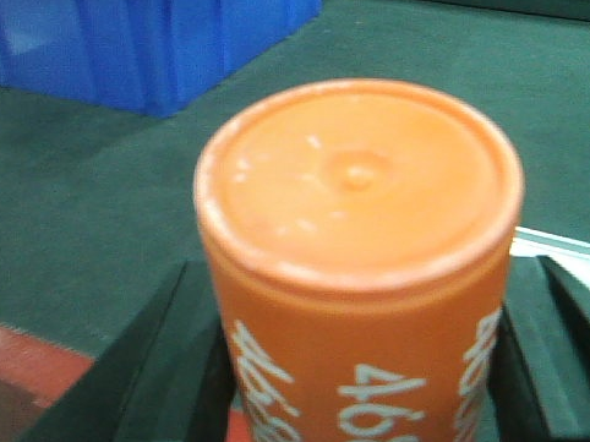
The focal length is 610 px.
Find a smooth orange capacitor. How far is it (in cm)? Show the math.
Position in the image: (360, 201)
Opposite edges: (209, 263), (507, 263)
Size in the image = 507 - 209 = 298 px
Actual size ≈ 3.8 cm
Distance from the camera = focal length * actual size / size in the image = 610 * 3.8 / 298 = 7.8 cm
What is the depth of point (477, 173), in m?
0.081
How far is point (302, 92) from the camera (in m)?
0.094
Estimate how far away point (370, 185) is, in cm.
7.8
